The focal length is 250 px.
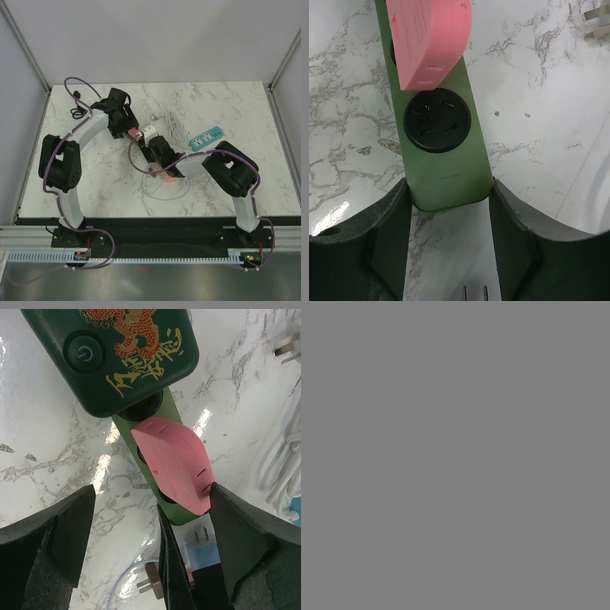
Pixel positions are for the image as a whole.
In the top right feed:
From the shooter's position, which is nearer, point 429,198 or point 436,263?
point 429,198

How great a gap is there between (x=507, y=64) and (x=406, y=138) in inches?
3.94

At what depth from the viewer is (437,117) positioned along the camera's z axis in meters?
0.131

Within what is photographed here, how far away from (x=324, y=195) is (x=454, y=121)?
9.2cm

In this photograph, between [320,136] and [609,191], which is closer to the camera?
[320,136]

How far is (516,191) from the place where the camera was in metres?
0.165

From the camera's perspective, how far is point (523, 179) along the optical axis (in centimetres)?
16.7

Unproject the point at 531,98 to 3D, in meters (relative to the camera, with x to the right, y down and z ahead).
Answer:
(0.053, -0.038, 0.181)

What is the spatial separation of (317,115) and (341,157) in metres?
0.032

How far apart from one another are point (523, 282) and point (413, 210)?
0.302 ft

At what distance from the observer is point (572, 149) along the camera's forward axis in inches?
6.97

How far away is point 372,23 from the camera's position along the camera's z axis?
0.571 ft

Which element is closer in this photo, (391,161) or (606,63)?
(391,161)

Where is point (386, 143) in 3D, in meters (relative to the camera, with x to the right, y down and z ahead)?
(-0.048, -0.005, 0.159)

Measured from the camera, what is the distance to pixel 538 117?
7.02 inches

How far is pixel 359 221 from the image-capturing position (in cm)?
8.4

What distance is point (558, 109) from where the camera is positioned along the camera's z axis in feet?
0.597
